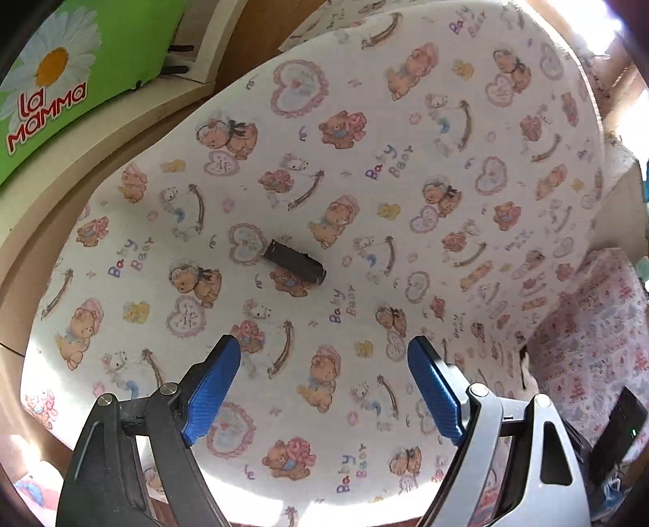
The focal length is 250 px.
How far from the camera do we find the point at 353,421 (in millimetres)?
154

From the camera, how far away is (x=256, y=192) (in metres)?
0.174

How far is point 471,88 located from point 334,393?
0.241 meters

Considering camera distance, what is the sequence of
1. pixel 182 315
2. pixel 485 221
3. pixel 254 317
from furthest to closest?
pixel 485 221, pixel 254 317, pixel 182 315

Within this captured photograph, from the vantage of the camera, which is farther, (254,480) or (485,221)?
(485,221)

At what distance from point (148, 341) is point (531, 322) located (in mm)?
495

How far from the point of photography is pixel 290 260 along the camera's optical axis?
18.4cm

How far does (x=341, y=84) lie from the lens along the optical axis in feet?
0.369

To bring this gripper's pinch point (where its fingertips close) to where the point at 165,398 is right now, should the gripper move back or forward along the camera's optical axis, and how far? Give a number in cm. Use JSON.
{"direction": "back", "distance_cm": 6.8}

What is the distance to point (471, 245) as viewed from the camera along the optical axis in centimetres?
20.9

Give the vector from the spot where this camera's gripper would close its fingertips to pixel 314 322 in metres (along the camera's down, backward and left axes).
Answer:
(0.003, -0.052, 0.006)

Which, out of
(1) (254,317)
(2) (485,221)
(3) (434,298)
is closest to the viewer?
(1) (254,317)

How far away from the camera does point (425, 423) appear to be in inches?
6.99

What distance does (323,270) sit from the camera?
196 millimetres

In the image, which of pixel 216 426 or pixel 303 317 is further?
pixel 303 317

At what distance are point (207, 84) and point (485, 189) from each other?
1.271ft

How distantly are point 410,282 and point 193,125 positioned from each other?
227 millimetres

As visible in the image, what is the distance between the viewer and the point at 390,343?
8.12 inches

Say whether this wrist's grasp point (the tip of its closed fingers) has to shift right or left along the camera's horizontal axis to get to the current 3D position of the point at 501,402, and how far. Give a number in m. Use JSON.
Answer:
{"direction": "right", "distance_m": 0.061}

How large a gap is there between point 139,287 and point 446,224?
24.4 centimetres

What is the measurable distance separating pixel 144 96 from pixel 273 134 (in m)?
0.243

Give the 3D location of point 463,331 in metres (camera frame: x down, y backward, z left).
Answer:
(0.076, -0.271, -0.177)

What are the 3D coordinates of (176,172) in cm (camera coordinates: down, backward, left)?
(-6.8, -14.3, 10.2)

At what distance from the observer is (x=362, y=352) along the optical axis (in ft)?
0.618

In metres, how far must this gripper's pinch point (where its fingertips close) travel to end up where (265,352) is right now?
0.048

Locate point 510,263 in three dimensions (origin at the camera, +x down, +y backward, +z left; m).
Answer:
(-0.008, -0.225, -0.213)
